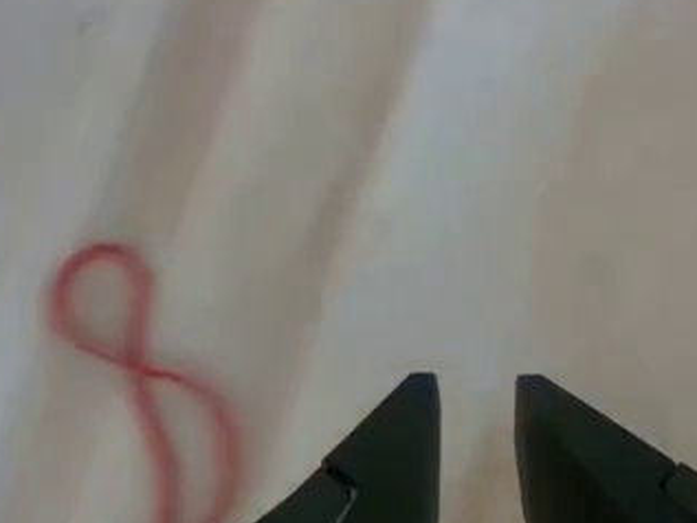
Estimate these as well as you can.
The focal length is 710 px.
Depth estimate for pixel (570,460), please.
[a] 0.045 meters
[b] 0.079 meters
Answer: b
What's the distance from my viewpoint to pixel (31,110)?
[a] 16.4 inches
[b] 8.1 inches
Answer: b
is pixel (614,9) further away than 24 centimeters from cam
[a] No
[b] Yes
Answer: a
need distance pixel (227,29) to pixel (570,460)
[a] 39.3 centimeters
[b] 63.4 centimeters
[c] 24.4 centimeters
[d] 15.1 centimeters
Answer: d
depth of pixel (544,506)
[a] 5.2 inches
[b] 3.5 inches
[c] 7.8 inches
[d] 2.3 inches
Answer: b
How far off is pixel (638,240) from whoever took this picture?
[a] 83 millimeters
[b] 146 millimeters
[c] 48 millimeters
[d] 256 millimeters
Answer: b
